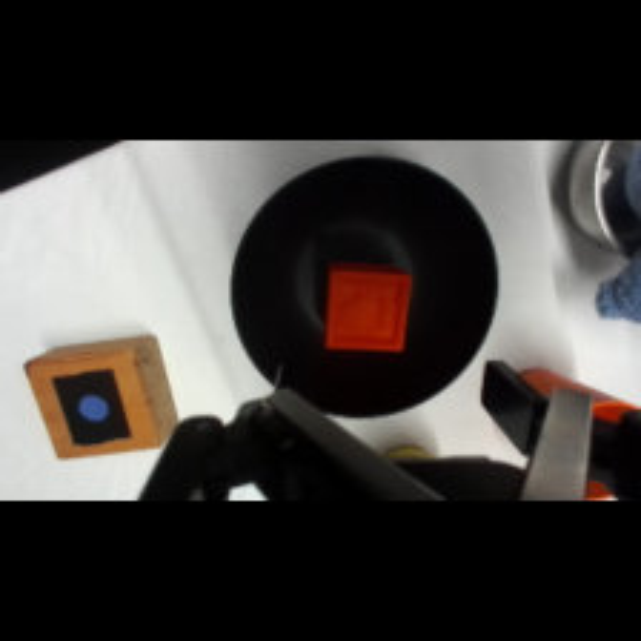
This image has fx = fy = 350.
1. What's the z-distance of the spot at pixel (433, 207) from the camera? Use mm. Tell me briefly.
The spot at pixel (433, 207) sits 234 mm from the camera.
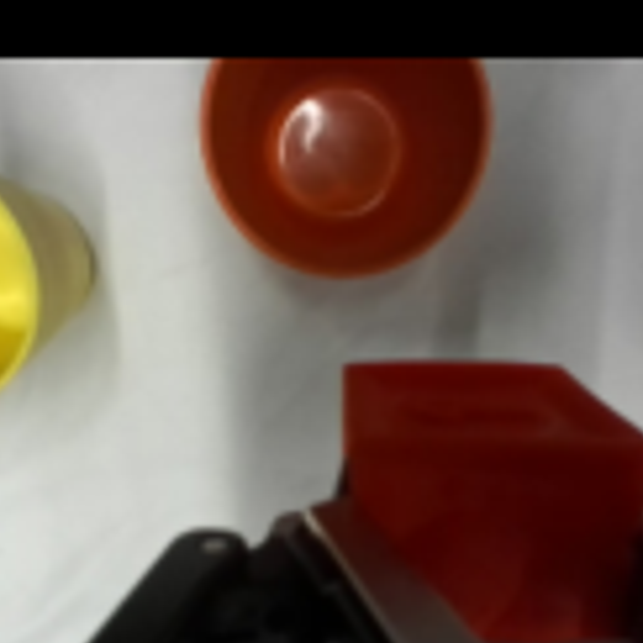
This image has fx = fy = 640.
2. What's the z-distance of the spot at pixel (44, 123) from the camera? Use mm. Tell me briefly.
The spot at pixel (44, 123) sits 256 mm from the camera.
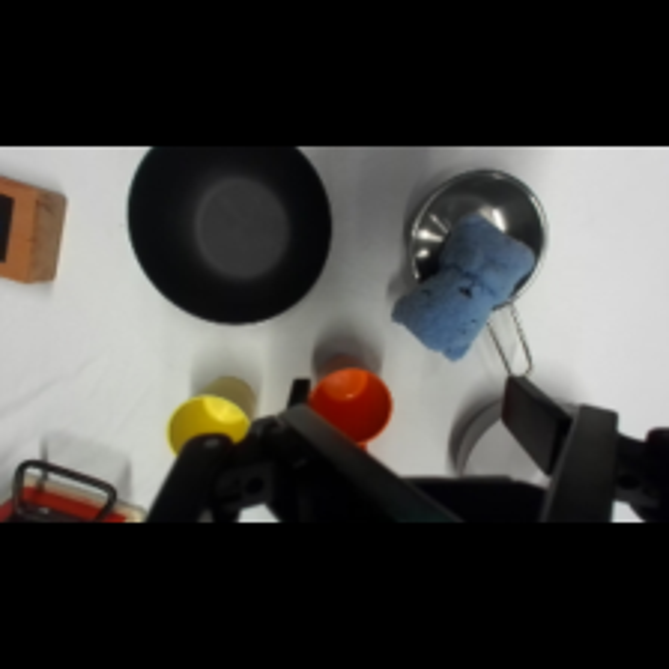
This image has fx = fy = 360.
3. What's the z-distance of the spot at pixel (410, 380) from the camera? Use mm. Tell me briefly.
The spot at pixel (410, 380) sits 424 mm from the camera.
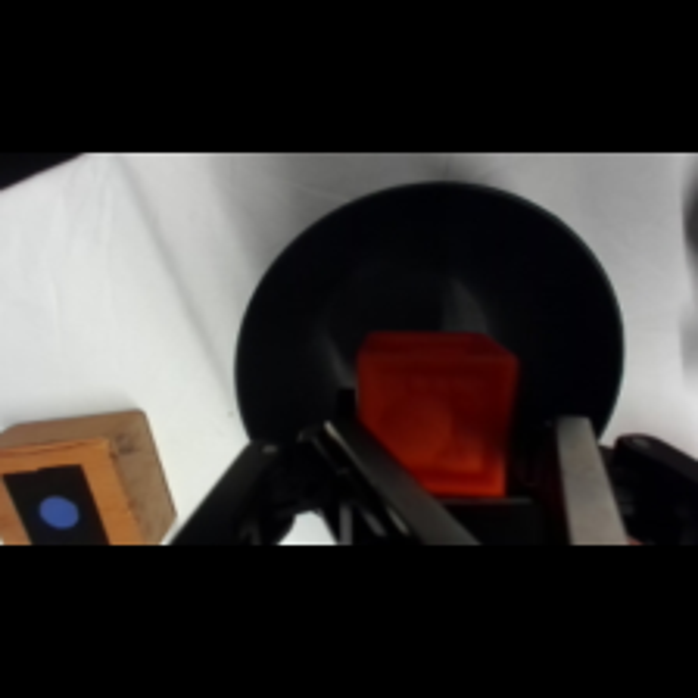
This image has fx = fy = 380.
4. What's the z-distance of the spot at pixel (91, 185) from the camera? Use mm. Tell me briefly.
The spot at pixel (91, 185) sits 206 mm from the camera.
